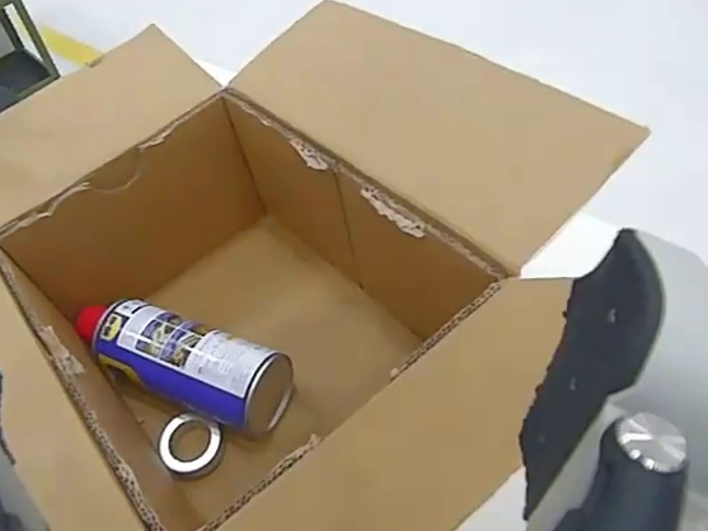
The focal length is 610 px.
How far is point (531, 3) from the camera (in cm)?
197.7
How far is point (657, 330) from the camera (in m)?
0.078
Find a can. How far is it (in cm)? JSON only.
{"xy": [192, 357], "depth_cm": 45.9}
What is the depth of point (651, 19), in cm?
178.1
